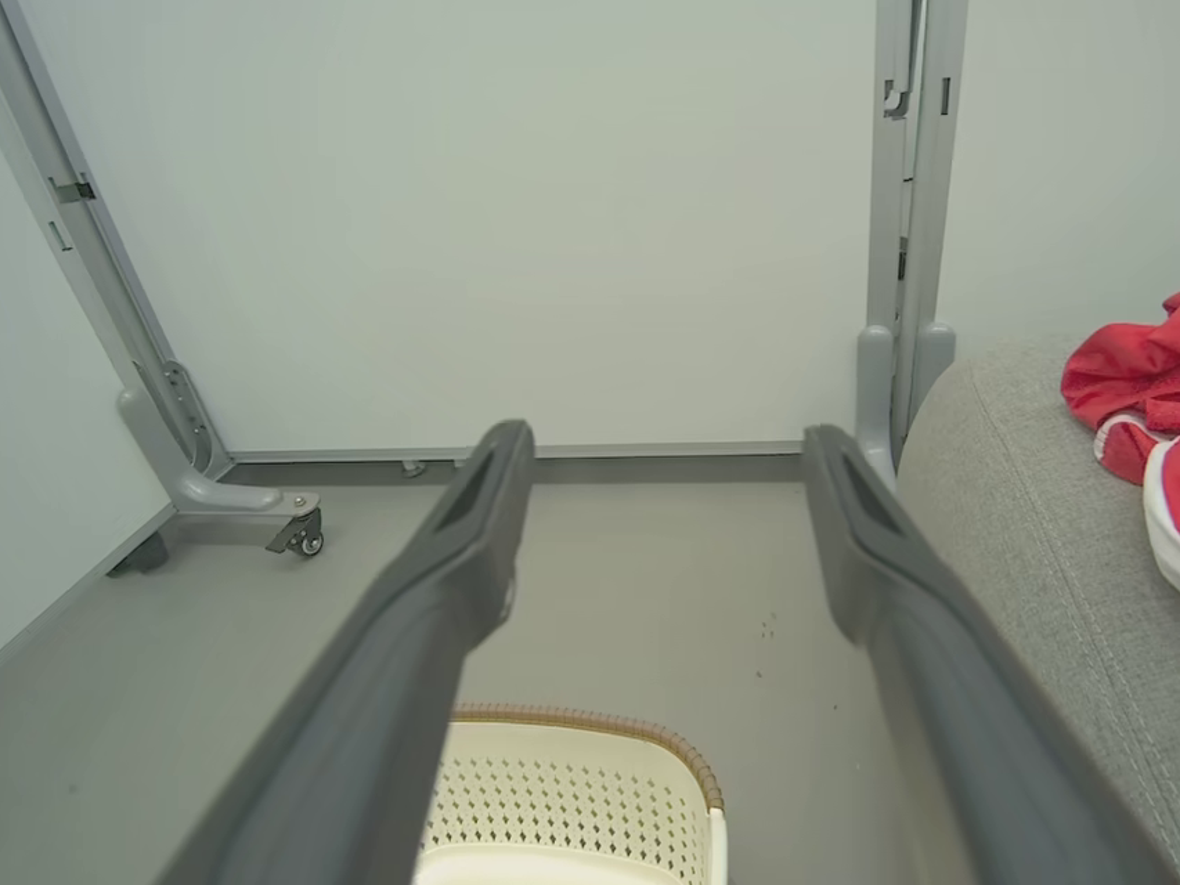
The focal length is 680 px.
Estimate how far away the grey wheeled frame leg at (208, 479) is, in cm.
86.3
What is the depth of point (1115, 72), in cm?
62.9
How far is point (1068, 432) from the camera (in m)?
0.386
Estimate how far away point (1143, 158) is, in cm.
65.9
